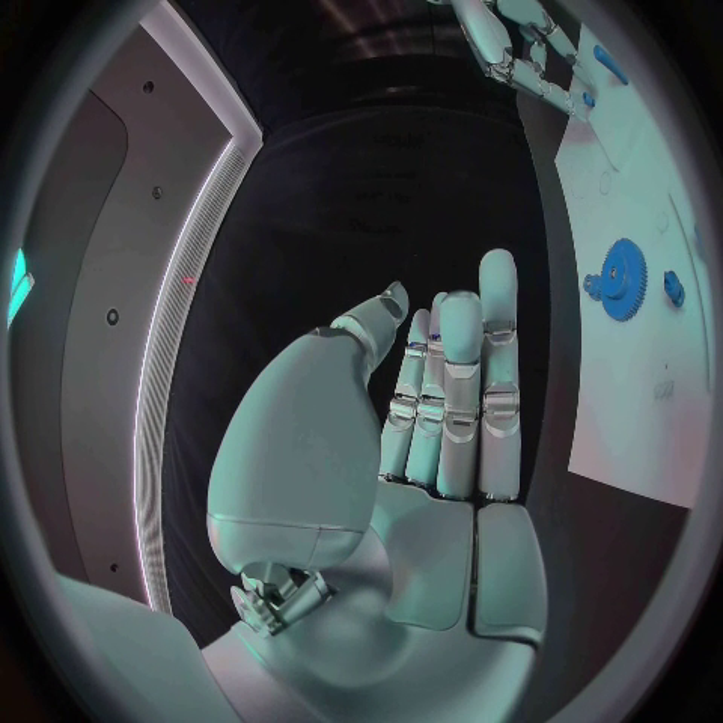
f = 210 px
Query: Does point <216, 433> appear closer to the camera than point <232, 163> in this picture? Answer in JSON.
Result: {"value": true}
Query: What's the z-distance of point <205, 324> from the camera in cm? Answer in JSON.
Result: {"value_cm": 97.0}
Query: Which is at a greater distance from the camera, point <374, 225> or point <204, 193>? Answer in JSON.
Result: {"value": "point <204, 193>"}
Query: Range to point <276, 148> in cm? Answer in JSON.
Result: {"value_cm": 106.9}
